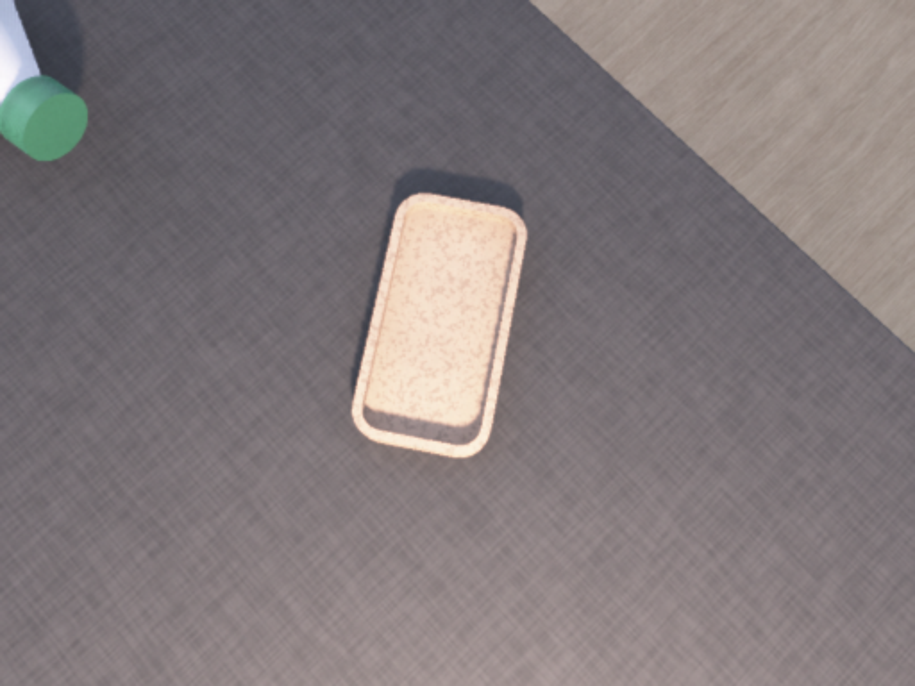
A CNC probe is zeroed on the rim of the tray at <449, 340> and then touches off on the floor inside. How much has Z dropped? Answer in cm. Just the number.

0.8

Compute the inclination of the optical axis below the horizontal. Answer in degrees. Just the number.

77

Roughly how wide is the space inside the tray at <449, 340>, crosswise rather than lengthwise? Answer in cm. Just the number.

4.8

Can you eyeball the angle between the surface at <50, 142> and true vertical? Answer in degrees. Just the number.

0

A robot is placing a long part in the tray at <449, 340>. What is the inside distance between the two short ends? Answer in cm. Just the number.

9.7

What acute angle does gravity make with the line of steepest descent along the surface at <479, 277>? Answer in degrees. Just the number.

90

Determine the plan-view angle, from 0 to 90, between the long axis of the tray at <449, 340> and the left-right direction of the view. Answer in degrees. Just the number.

79

